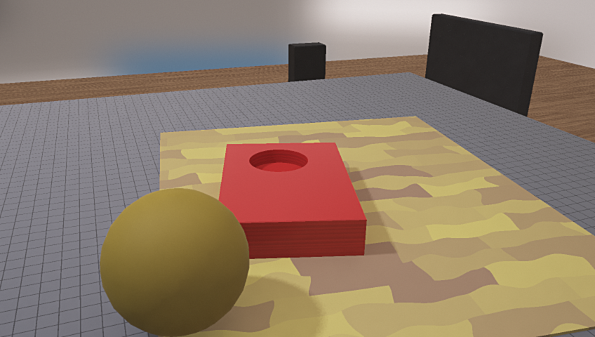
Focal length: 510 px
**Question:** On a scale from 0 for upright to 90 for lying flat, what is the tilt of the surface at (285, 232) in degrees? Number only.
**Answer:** 0

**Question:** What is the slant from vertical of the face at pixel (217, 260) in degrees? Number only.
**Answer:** 27

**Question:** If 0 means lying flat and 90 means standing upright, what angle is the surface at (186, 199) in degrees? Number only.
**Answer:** 10

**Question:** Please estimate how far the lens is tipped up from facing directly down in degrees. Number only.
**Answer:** 67

